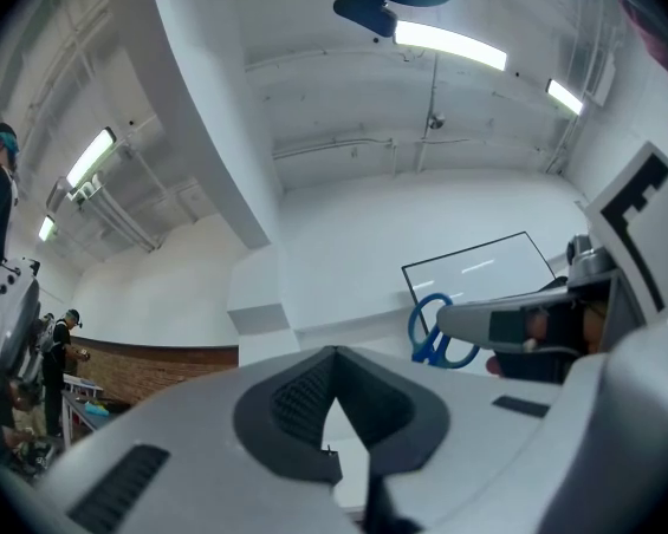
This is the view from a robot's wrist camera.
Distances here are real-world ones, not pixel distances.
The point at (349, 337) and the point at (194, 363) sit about 4.6 ft from each other.
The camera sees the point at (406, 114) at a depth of 5.1 ft.
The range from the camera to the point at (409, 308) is 3.9 ft.
